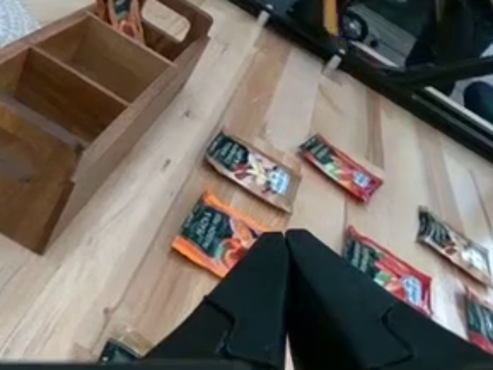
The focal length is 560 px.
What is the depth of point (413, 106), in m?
0.759
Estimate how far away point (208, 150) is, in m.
0.405
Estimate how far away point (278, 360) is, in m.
0.063
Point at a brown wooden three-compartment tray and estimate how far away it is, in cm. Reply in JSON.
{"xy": [26, 123], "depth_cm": 23.5}
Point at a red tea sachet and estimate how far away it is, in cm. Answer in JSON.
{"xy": [342, 167], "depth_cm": 49.9}
